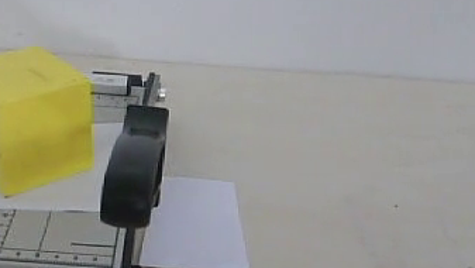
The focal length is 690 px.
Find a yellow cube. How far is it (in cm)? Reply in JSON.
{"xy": [23, 102], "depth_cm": 37.5}
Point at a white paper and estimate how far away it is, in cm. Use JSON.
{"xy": [195, 234], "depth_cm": 44.5}
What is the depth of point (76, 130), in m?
0.41
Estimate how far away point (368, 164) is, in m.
0.53
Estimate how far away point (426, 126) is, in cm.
58.5
